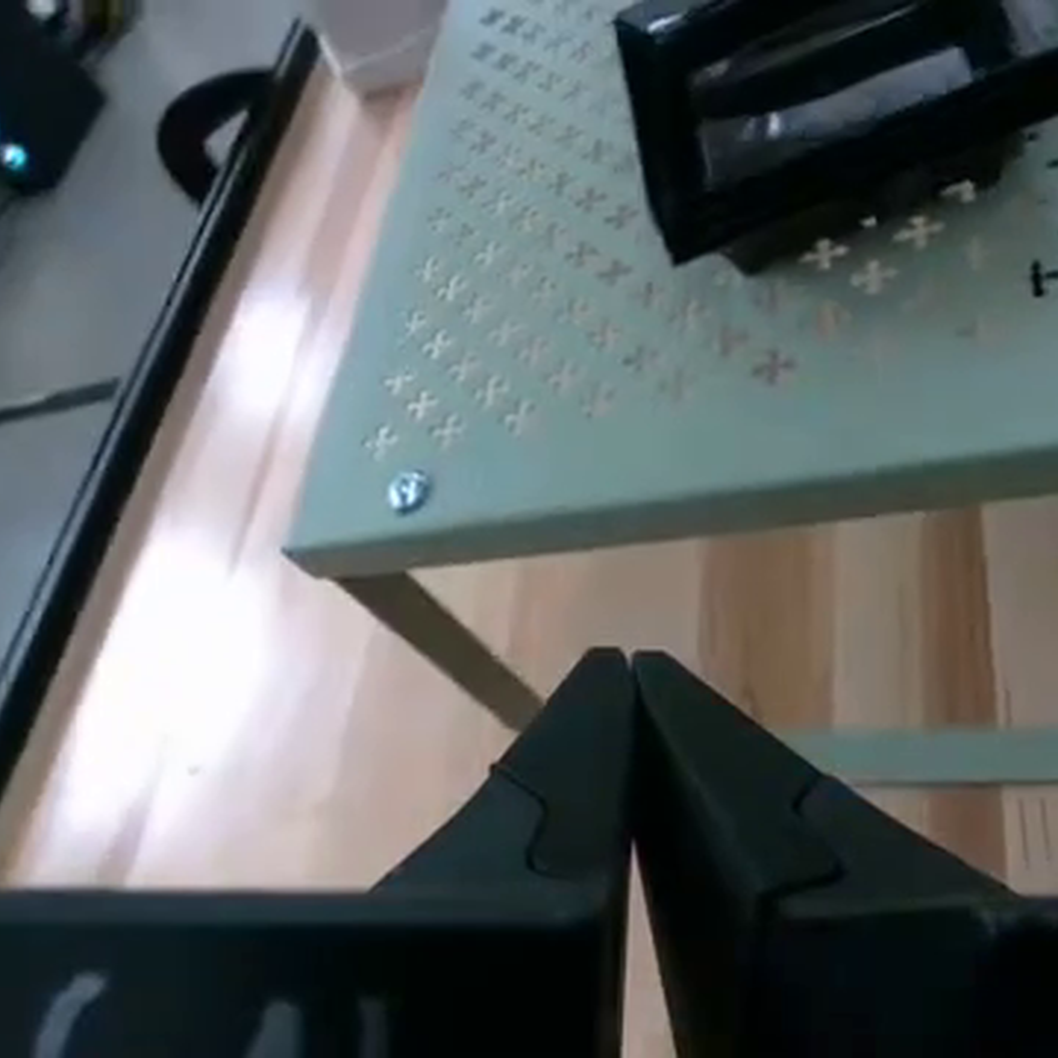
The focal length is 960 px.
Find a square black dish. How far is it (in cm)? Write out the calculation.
Pixel: (824, 107)
Edge pixels: (636, 135), (1018, 135)
Size in pixels = 1018 - 636 = 382 px
Real size ≈ 7.0 cm
Distance from the camera = focal length · real size / size in pixels = 960 · 7.0 / 382 = 17.6 cm
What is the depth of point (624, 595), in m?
0.354
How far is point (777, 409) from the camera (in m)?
0.167
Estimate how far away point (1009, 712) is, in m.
0.275
